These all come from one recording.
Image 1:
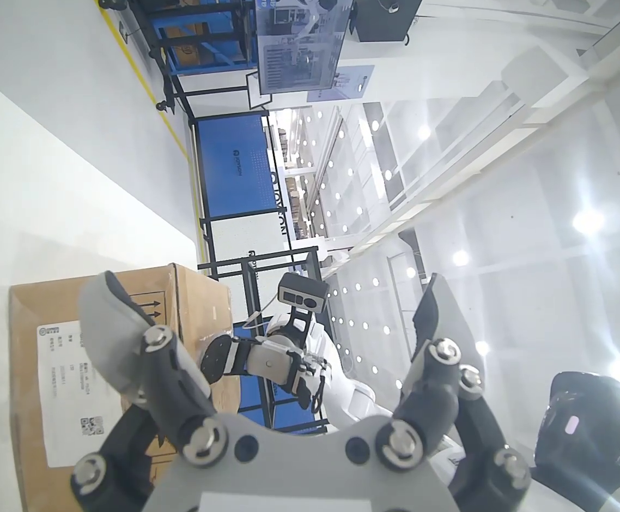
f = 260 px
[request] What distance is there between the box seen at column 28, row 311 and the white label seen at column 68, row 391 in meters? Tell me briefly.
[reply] Best guess: 0.09 metres.
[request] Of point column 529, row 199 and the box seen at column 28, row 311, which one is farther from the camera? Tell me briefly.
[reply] Point column 529, row 199, by depth.
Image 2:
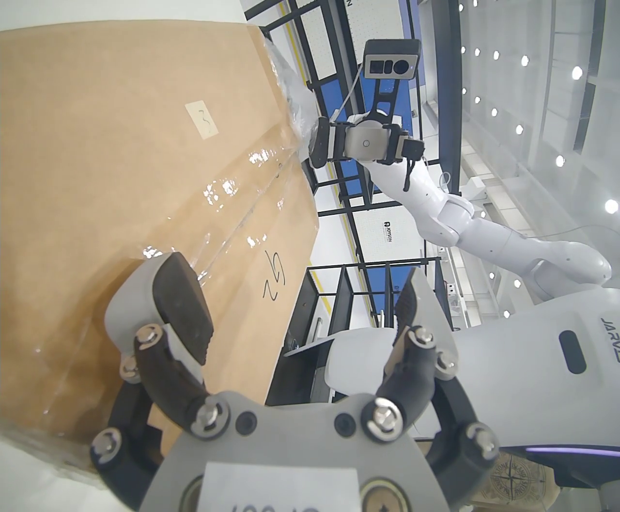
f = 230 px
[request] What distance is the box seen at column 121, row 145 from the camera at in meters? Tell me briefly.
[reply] Somewhere near 0.09 metres.
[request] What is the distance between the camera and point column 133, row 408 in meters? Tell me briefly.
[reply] It's 0.07 metres away.
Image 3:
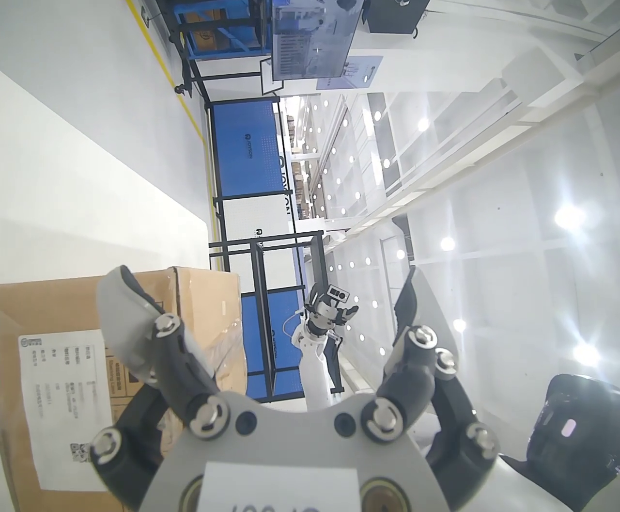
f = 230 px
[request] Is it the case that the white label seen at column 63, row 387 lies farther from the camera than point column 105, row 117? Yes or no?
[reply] no
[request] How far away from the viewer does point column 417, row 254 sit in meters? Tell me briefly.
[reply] Depth: 5.59 metres.
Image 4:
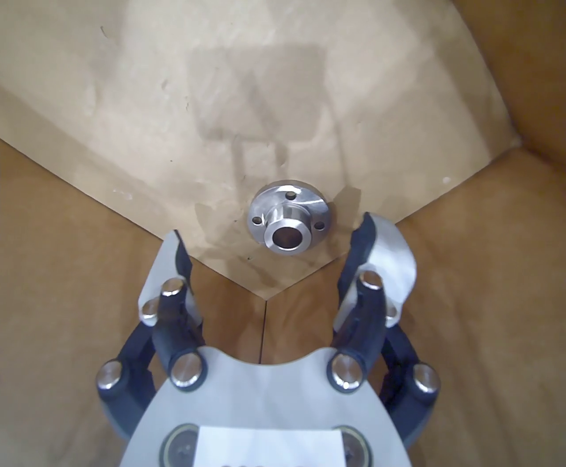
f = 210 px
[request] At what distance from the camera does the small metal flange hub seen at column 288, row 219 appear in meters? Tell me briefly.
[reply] It's 0.12 metres away.
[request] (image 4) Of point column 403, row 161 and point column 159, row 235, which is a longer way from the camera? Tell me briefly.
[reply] Point column 159, row 235 lies farther out.
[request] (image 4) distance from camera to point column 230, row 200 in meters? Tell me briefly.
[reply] 0.14 metres.
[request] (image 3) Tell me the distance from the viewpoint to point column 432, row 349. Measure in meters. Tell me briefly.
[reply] Its depth is about 0.07 metres.
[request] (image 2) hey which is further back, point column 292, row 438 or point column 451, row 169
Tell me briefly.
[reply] Looks like point column 451, row 169.
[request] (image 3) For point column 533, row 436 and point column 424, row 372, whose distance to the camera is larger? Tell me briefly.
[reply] It's point column 533, row 436.
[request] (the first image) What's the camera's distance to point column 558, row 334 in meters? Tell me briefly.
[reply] I'd estimate 3.80 metres.
